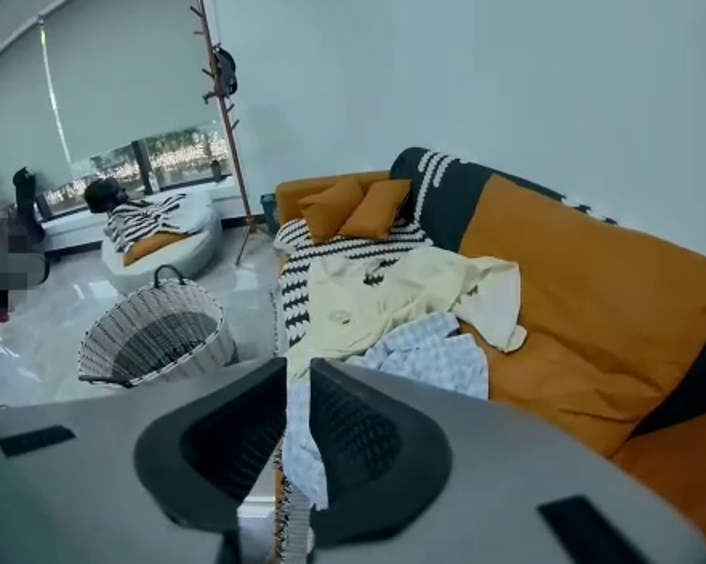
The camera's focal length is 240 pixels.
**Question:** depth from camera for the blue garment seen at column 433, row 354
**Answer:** 40.2 cm

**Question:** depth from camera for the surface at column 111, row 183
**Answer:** 133.0 cm

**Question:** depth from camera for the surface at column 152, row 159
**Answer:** 151.5 cm

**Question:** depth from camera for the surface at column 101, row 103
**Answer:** 97.3 cm

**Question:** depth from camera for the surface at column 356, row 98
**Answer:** 140.4 cm

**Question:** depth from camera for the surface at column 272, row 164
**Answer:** 159.4 cm

